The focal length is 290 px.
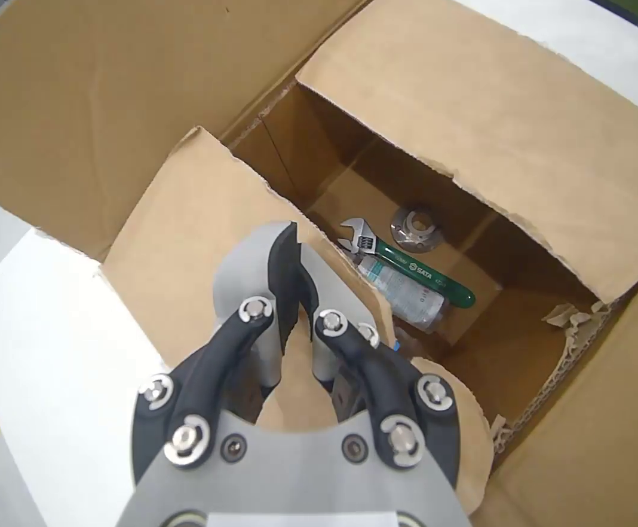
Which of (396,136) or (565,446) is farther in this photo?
(396,136)

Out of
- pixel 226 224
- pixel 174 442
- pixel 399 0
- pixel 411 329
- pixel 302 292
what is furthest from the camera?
pixel 411 329

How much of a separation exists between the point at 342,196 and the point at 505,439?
26.8 cm

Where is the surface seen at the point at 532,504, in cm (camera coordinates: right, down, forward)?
(9.4, 10.6, 12.5)

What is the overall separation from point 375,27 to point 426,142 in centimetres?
10.1

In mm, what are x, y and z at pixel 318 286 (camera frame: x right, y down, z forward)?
(0, 8, 105)

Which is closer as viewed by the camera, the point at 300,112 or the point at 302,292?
the point at 302,292

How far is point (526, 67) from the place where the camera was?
0.17m

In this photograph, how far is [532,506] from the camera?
0.12m

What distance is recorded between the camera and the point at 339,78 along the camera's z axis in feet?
0.62

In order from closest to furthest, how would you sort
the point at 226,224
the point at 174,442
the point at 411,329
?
the point at 174,442, the point at 226,224, the point at 411,329

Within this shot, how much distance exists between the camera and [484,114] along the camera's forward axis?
16.9 cm

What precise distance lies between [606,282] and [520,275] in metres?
0.15

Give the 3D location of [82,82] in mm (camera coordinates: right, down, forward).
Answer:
(-130, -99, 135)

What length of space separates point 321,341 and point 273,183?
8.33 inches

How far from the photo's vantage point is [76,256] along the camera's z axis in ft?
1.24

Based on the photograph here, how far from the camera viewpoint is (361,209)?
1.099 ft

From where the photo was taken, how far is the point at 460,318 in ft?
0.97

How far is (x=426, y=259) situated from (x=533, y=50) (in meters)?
0.19

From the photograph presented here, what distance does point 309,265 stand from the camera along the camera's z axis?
0.11m

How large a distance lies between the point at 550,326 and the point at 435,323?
5.13 inches

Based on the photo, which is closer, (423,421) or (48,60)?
(423,421)

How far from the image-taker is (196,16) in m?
0.15
